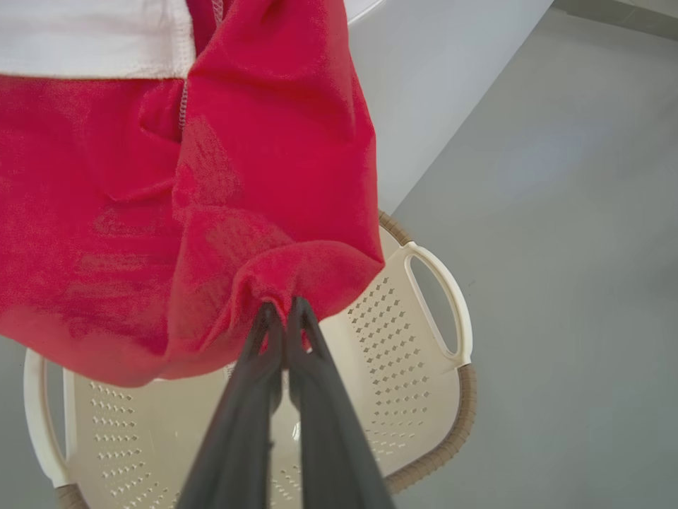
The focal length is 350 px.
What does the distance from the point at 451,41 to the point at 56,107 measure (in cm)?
22.3

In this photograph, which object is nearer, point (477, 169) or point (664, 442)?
point (664, 442)

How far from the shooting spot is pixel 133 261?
139 mm

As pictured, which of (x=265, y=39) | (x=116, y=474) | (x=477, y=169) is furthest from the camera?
(x=477, y=169)

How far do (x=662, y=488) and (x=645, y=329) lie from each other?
217 mm

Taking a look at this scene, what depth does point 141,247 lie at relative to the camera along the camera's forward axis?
5.57 inches

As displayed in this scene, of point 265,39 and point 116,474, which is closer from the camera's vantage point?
point 265,39

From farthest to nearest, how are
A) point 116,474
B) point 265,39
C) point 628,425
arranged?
point 628,425, point 116,474, point 265,39

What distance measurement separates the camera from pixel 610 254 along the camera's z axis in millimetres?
615

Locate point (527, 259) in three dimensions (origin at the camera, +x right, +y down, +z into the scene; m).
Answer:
(0.275, 0.008, 0.544)

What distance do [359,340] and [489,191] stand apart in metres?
0.38

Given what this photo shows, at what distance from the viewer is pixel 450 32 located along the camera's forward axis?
21.7 centimetres

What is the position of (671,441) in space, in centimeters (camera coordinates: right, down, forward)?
(41.4, 23.3, 46.3)

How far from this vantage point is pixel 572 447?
1.364 feet

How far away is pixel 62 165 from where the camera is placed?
13.3cm

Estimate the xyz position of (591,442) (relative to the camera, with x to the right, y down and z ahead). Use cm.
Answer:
(28.8, 21.5, 42.6)

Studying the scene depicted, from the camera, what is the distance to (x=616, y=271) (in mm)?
596

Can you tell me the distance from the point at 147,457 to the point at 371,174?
289 mm

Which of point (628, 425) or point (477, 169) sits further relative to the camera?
point (477, 169)

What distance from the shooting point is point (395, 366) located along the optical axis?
0.31m

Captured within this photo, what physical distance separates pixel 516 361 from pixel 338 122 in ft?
1.38

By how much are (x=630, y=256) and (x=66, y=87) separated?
0.78 m

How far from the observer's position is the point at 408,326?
30.1 centimetres
